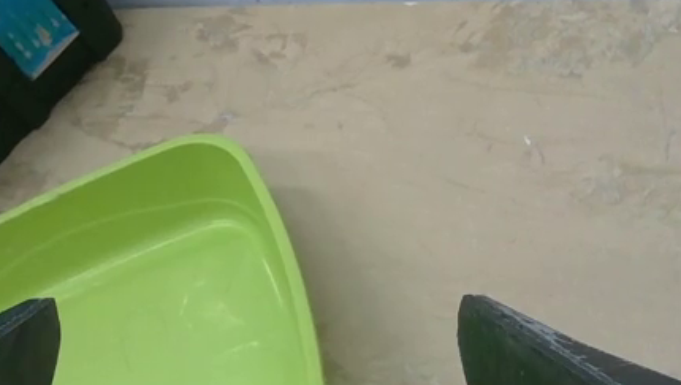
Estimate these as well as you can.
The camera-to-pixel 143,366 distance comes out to 0.499 metres.
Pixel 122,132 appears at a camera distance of 0.643 metres.
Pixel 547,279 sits 0.454 metres from the camera.
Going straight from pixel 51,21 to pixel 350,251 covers 0.362 metres.
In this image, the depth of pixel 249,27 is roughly 0.671 metres.
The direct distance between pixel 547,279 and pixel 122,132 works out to 0.404 metres.
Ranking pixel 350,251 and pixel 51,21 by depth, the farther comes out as pixel 51,21.
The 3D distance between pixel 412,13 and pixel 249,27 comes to 0.165 metres.
